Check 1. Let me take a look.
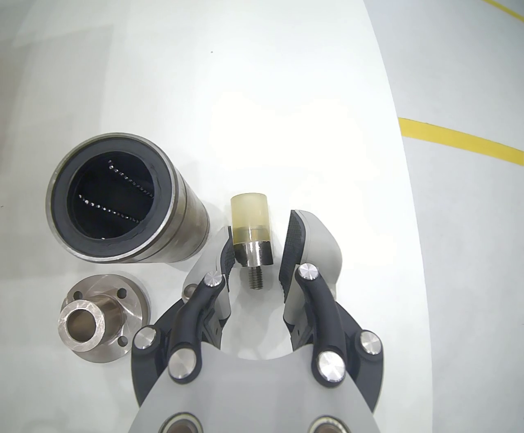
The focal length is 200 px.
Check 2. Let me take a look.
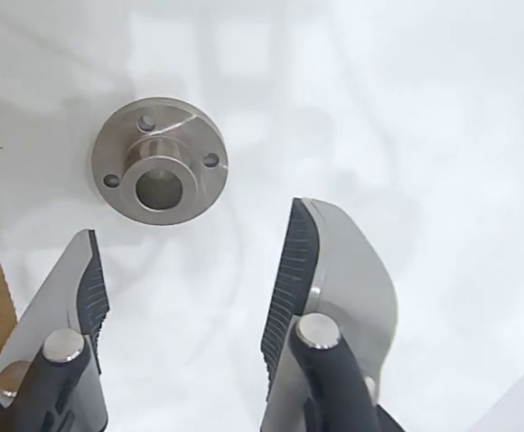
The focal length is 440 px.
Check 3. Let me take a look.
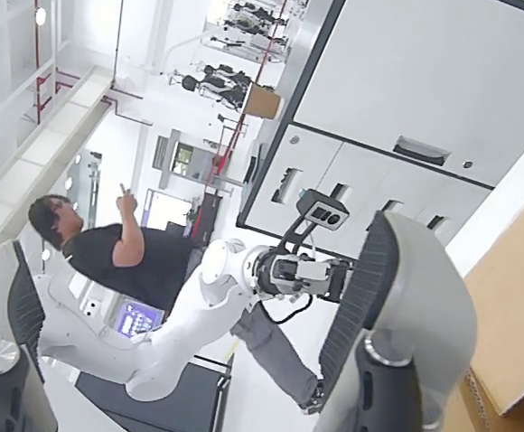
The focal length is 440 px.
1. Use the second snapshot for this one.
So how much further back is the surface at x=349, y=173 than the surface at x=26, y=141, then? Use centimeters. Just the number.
3.5
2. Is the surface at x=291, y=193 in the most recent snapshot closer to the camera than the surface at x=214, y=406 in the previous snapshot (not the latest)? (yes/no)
no
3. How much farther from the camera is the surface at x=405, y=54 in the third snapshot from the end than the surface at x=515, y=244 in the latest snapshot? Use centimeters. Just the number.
62.1
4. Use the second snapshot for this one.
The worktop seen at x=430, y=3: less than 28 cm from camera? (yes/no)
yes
